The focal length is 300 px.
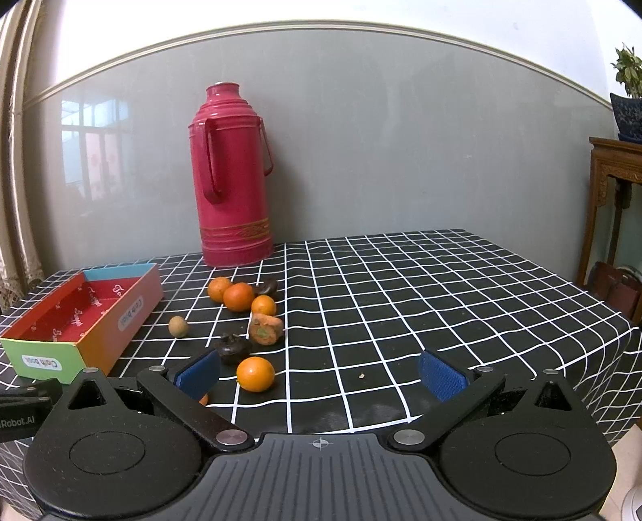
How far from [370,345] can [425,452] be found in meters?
0.256

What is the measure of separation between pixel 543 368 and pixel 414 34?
77.8 centimetres

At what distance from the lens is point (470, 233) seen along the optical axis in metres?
0.710

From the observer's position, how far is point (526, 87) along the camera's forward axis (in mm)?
651

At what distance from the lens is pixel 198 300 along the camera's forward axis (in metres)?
0.427

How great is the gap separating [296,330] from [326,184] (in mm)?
430

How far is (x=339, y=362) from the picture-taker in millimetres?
279

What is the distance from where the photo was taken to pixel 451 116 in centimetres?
66.3

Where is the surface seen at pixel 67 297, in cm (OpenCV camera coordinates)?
(-40.9, 5.1, 35.8)

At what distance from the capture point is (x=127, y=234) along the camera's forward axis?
2.122 ft

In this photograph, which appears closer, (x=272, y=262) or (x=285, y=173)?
(x=272, y=262)

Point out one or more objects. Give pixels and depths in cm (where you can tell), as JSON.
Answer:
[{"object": "wooden side table", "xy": [620, 209]}, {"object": "small tan round fruit", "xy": [178, 326], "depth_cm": 32.1}, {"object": "dark mangosteen", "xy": [233, 346], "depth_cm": 28.1}, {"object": "tall red thermos", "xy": [232, 176], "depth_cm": 50.9}]

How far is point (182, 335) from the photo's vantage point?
0.325 metres

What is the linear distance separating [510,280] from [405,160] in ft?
1.284

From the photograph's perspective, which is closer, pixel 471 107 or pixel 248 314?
pixel 248 314

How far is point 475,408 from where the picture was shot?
2.49 inches

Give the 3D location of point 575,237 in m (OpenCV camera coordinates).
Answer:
(0.943, -0.104, 0.823)

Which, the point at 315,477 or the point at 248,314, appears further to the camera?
the point at 248,314
